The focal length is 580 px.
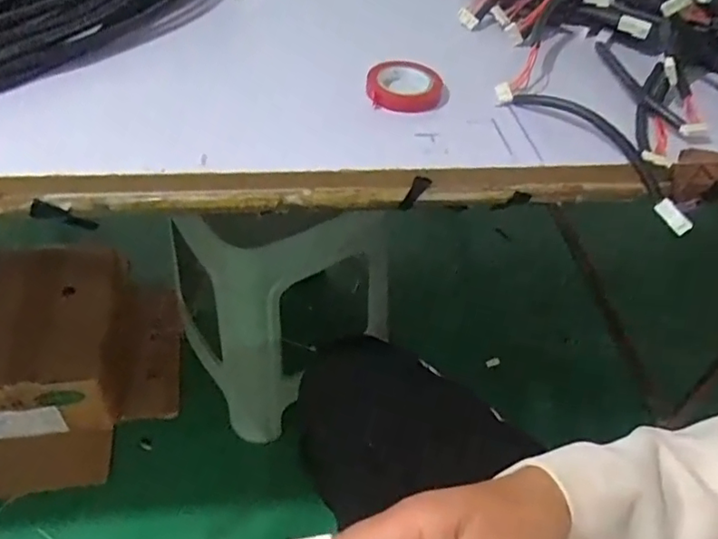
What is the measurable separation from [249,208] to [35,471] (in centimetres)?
85.3

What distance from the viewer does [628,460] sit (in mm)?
300

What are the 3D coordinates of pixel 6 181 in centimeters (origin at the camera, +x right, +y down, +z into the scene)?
(-22.1, -5.5, 36.6)

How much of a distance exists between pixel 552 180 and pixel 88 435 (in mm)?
932

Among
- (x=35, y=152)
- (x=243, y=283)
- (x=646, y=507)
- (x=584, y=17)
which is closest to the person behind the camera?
(x=646, y=507)

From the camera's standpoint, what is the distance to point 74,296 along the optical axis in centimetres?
108.2

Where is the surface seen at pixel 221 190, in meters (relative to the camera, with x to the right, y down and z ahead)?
(-0.092, -0.053, 0.389)

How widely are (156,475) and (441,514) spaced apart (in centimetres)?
90.6

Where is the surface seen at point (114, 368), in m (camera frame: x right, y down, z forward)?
(-0.462, 0.188, 1.104)

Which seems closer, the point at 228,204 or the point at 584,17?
the point at 228,204

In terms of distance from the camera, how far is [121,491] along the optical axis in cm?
101.8

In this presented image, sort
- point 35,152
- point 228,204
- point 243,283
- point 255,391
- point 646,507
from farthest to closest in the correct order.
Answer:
point 255,391 → point 243,283 → point 35,152 → point 228,204 → point 646,507

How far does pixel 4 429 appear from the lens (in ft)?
3.267

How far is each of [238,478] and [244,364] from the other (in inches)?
8.91

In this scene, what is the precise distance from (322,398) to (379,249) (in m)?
0.334

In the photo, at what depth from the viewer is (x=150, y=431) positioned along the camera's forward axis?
104.0 cm

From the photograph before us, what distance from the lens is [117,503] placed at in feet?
3.315

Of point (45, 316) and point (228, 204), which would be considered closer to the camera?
point (228, 204)

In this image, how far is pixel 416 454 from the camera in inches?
39.98

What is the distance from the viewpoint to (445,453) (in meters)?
0.998

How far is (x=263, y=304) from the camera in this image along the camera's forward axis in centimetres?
87.2

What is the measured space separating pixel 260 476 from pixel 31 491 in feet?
1.250

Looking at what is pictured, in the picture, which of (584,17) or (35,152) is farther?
(35,152)
